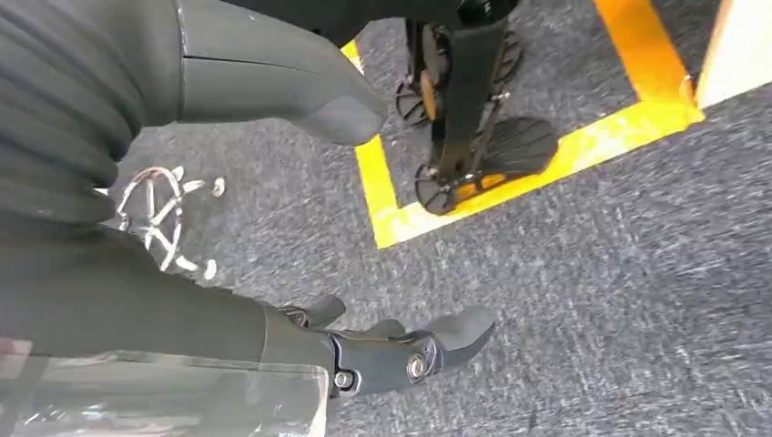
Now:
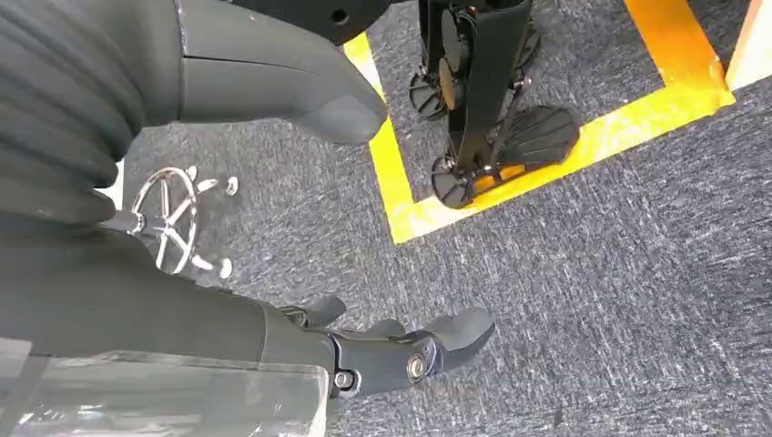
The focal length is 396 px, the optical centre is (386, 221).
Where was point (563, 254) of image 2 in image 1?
[540, 261]
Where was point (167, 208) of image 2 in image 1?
[153, 208]
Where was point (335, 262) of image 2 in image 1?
[319, 265]
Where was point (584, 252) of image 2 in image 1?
[560, 260]
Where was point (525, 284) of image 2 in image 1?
[504, 290]
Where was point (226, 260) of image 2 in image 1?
[210, 262]
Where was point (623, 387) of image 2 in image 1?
[594, 392]
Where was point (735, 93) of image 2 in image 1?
[703, 111]
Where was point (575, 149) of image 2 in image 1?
[554, 160]
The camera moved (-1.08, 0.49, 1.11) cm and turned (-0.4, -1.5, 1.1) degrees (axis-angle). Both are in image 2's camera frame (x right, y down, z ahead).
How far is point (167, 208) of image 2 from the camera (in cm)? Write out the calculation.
Match in image 1: (153, 208)
Lens distortion: small
Without the rotation = (153, 208) rotated by (0.4, 1.5, -1.1) degrees = (166, 210)
Shift in y = 210 - 208 = 2 px, too small to triangulate
Estimated depth: about 104.9 cm
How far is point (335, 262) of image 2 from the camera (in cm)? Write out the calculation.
Match in image 1: (319, 265)
Lens distortion: small
Without the rotation = (319, 265) rotated by (0.4, 1.5, -1.1) degrees = (330, 263)
Shift in x = 330 - 335 = -5 px, too small to triangulate
Estimated depth: about 79.7 cm
